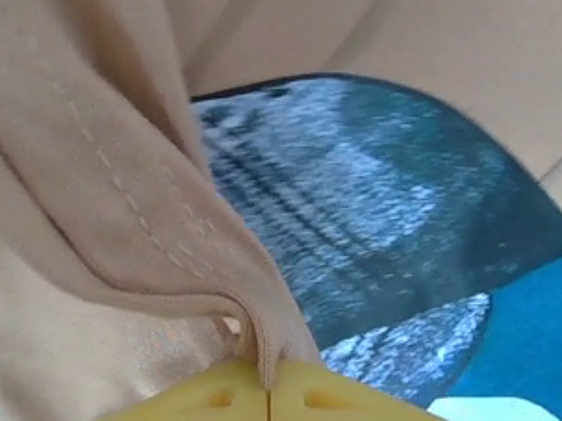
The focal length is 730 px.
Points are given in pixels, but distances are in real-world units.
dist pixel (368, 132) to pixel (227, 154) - 0.9 inches.
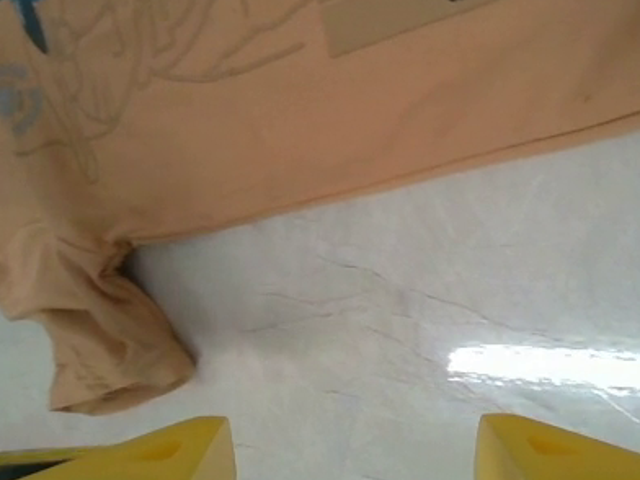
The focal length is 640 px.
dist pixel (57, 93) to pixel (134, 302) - 4.7 inches.
